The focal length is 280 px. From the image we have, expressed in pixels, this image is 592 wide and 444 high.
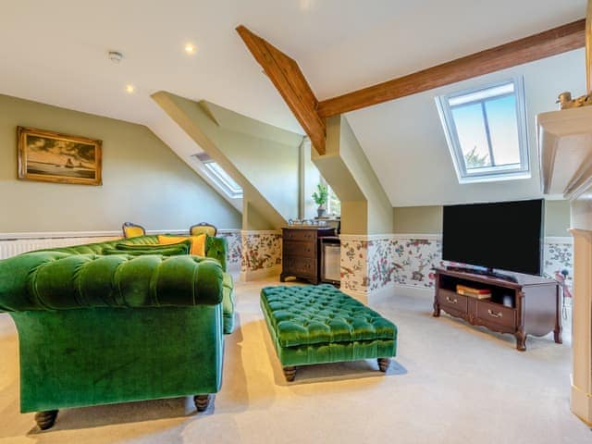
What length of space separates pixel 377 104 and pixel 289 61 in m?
1.01

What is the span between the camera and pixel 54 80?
3357 millimetres

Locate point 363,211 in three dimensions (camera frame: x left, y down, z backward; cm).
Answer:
(-87, -14, -359)

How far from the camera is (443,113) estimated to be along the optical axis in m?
2.90

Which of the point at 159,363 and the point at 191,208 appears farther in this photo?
the point at 191,208

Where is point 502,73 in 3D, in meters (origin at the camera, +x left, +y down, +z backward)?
(-1.75, -1.26, -2.37)

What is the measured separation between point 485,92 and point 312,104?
1693 millimetres

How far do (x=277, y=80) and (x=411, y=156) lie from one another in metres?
1.80

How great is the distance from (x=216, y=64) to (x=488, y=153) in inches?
120

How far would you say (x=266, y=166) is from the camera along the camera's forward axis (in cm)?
470

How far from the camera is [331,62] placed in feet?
8.50

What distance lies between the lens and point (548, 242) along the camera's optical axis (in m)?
3.01

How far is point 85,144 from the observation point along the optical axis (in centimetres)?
439

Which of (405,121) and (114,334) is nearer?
(114,334)

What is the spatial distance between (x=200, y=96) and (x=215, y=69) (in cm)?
78

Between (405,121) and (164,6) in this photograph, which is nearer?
(164,6)

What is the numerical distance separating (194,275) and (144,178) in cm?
448

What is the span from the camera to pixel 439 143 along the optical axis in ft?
10.1

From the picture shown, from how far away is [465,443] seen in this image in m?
1.32

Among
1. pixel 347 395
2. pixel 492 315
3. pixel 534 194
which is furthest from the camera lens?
pixel 534 194

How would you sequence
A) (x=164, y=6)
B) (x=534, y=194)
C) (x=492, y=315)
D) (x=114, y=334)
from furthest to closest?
1. (x=534, y=194)
2. (x=492, y=315)
3. (x=164, y=6)
4. (x=114, y=334)

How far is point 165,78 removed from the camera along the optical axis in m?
3.19

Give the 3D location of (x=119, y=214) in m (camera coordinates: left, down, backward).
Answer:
(3.02, -0.13, -4.79)
